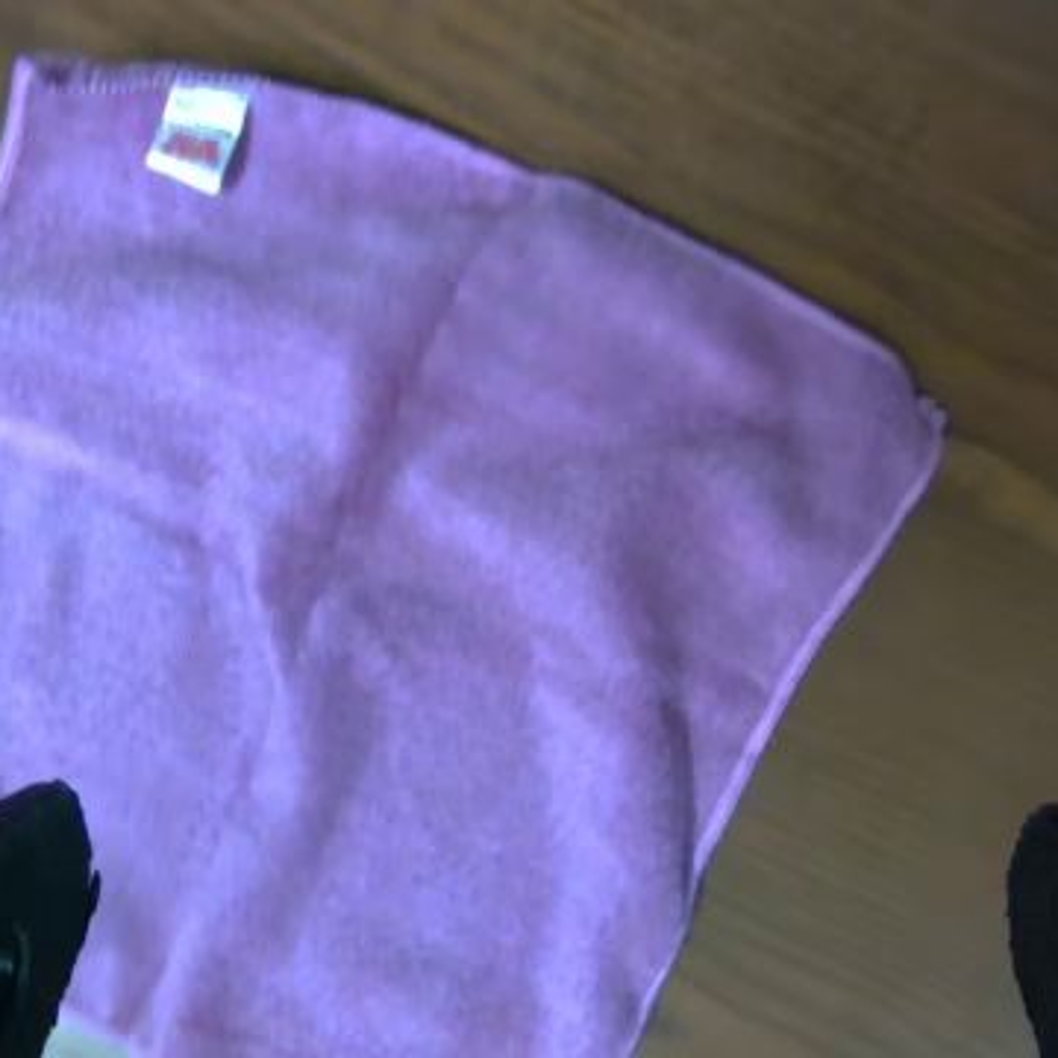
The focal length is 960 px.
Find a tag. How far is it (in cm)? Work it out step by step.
Pixel: (204, 119)
Edges: (181, 181), (214, 87)
Apparent size = √((214 - 181)² + (181 - 87)²) = 100 px
Physical size ≈ 2.8 cm
Depth = focal length · physical size / apparent size = 960 · 2.8 / 100 = 26.9 cm
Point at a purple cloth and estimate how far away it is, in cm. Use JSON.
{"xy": [386, 486], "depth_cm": 28.0}
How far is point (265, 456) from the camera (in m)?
0.279
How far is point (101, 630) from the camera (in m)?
0.285
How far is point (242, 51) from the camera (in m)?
0.280
